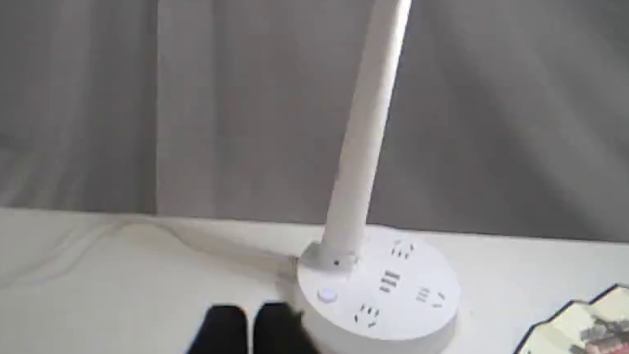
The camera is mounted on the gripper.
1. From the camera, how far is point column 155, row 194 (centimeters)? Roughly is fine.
Somewhere near 159 cm.
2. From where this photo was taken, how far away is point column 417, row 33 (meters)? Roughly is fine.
Estimated at 1.53 m.
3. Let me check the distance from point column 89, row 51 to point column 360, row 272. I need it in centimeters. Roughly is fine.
They're about 96 cm apart.
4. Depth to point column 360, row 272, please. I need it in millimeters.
Roughly 666 mm.
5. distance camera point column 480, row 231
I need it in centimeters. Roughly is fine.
The camera is 181 cm from point column 480, row 231.
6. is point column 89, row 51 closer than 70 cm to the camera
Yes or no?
no
